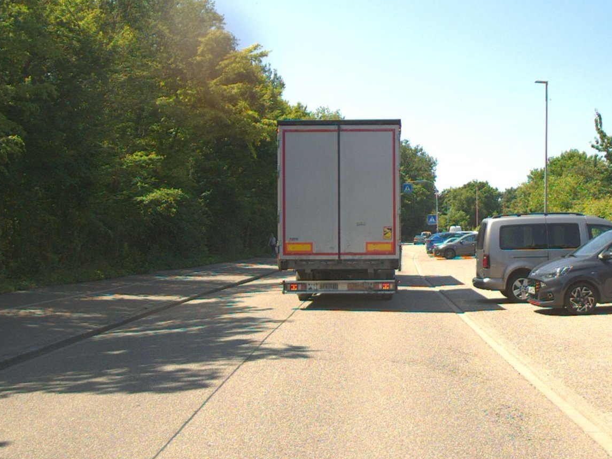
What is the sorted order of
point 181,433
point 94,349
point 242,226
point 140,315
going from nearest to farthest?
point 181,433 → point 94,349 → point 140,315 → point 242,226

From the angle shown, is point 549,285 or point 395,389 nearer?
point 395,389

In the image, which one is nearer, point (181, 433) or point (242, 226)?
point (181, 433)

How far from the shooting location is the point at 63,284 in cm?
2513

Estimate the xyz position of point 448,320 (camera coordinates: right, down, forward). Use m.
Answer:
(2.52, 1.54, 15.14)

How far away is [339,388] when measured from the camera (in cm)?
854

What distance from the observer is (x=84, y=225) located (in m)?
31.5

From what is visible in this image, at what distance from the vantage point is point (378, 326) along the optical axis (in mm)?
14200

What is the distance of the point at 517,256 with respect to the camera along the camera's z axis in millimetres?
18554

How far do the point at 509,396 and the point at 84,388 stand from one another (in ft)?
14.2

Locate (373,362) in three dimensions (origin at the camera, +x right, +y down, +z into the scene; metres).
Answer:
(0.81, 1.51, 10.31)

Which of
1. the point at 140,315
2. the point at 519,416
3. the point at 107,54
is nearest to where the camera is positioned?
the point at 519,416

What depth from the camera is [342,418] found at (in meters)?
7.06

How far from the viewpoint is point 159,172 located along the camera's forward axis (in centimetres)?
3879

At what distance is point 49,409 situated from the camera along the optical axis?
314 inches

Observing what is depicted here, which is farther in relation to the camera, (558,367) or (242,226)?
(242,226)

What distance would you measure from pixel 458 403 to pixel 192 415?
2415 mm

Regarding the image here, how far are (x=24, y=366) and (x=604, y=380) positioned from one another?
7.14 metres

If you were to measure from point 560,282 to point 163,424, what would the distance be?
10177 millimetres

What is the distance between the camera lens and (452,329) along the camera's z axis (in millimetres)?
13838

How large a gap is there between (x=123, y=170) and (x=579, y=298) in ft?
72.7

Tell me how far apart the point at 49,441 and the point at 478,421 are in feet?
11.1

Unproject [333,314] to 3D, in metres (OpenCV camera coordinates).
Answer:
(0.53, 1.54, 16.28)
